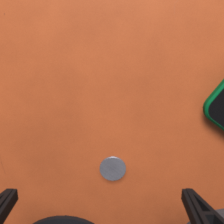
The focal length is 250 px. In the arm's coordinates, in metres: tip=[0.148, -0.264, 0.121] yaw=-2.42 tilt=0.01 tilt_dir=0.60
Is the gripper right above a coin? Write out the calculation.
Coin: pixel (112, 168)
Spot straight below the gripper: (104, 159)
Error right in the picture ≈ 0.007 m
Error up in the picture ≈ -0.007 m
Picture right, in the arm's axes = (cos(yaw), sin(yaw)) = (cos(-2.42), sin(-2.42)) = (-0.751, -0.661)
Picture up, in the arm's axes = (-sin(yaw), cos(yaw)) = (0.661, -0.751)
Move = error right · picture right + error up · picture up = 0.007 · (-0.751, -0.661) + (-0.007) · (0.661, -0.751) = (-0.010, 0.001) m
New position = tip + move = (0.148, -0.264) + (-0.010, 0.001) = (0.138, -0.263) m
Distance to move = √((-0.010)² + 0.001²) = 0.010 m
Lined up (within 0.02 m)? 0.010 < 0.02, so yes
